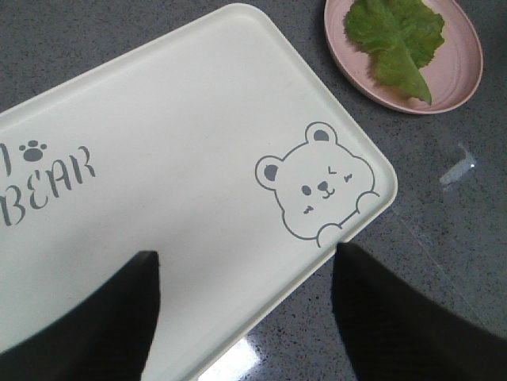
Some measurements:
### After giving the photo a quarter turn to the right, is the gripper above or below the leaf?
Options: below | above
above

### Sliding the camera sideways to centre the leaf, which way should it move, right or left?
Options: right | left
right

